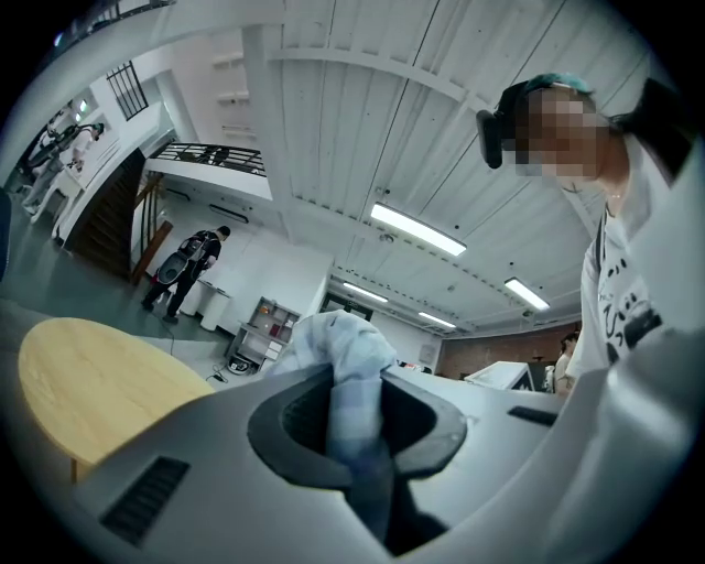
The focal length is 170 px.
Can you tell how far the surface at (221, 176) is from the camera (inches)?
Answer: 95.7 in
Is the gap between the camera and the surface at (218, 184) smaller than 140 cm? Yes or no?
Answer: No
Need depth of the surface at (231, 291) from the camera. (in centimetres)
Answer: 296.2 cm
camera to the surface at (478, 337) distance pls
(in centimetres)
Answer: 422.2 cm
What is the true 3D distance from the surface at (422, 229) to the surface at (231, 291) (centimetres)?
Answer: 352.1 cm
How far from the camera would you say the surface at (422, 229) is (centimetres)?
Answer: 172.2 cm
